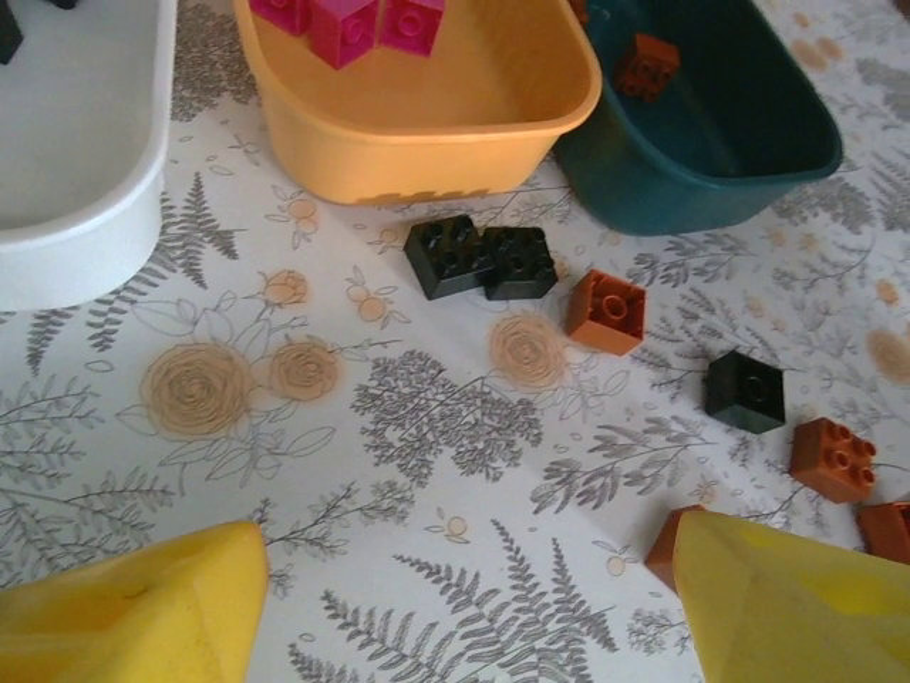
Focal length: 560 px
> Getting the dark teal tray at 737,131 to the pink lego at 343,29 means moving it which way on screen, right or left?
left
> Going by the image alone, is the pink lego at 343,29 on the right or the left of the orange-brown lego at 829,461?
left
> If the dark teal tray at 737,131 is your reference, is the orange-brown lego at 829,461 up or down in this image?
down
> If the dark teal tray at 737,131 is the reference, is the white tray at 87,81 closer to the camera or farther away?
closer
